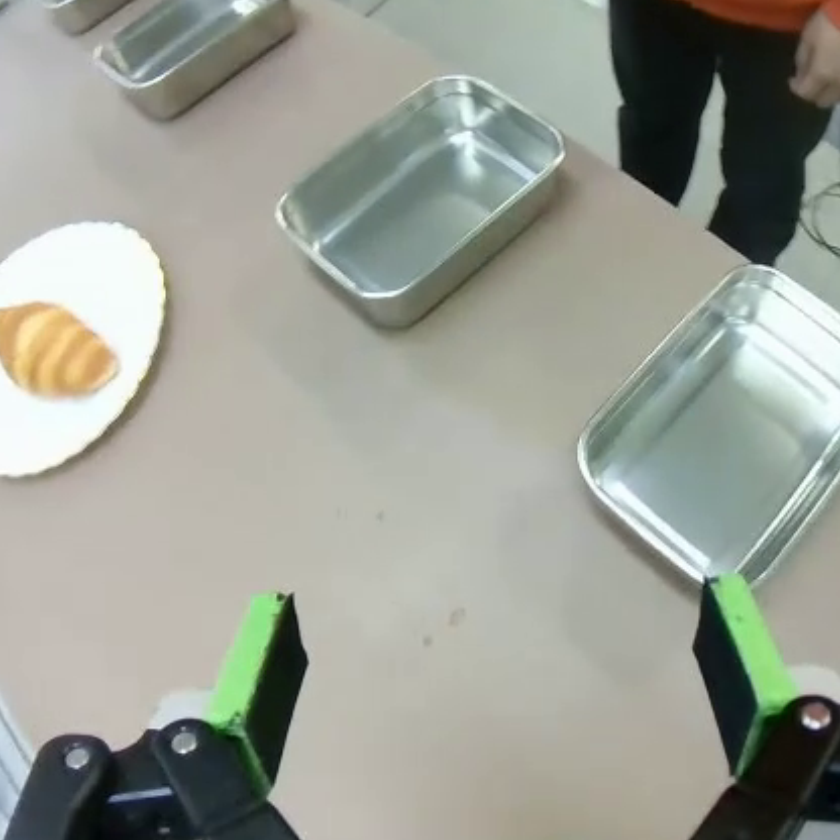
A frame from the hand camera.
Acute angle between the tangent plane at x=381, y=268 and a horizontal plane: 1°
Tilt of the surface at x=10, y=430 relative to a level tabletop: 11°
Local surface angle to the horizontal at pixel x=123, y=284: 10°
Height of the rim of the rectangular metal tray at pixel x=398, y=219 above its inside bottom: 5.1 centimetres
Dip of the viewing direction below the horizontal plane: 66°
